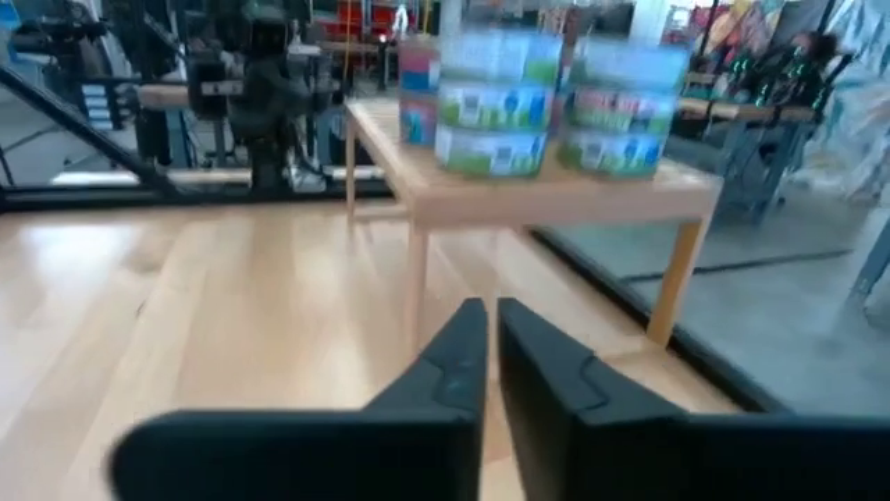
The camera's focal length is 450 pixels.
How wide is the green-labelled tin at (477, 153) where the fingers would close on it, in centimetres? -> roughly 3.0 cm
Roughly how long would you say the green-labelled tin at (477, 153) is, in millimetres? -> roughly 79 mm
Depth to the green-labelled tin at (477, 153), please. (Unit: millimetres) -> roughly 313 mm
